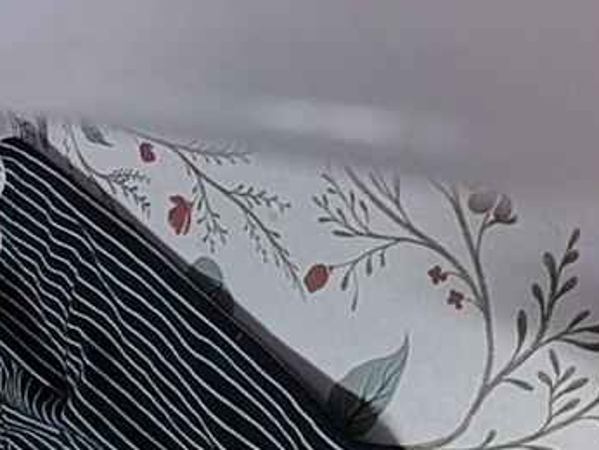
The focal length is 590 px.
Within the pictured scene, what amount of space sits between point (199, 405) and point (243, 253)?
0.050 metres

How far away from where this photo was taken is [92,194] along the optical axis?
0.205 meters

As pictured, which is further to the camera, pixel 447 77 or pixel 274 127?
pixel 274 127

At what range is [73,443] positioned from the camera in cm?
22.7

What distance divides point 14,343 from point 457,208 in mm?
203

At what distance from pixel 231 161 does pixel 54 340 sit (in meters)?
0.129

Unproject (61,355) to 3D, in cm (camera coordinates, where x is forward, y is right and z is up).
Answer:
(23.1, -10.1, -5.4)

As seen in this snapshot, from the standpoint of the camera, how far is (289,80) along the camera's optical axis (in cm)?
14.8

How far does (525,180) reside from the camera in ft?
0.368

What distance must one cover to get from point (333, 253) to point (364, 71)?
0.044 m

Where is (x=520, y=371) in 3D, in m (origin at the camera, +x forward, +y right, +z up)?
(0.117, 0.046, -0.032)

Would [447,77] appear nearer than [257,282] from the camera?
Yes

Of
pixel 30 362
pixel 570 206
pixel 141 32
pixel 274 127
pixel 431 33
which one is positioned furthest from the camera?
pixel 30 362

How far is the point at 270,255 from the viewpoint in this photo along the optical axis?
0.509ft

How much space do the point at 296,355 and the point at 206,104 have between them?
0.242ft

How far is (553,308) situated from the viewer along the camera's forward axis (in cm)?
11.1

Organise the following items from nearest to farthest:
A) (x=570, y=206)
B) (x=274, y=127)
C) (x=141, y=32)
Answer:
(x=570, y=206), (x=274, y=127), (x=141, y=32)

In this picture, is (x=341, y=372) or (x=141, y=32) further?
(x=141, y=32)

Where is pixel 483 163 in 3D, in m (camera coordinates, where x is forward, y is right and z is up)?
(0.118, 0.038, 0.013)

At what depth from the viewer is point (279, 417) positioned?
0.156m

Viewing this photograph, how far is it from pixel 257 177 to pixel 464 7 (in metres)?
0.068

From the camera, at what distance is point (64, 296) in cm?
22.2

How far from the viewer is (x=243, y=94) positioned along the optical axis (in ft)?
0.514
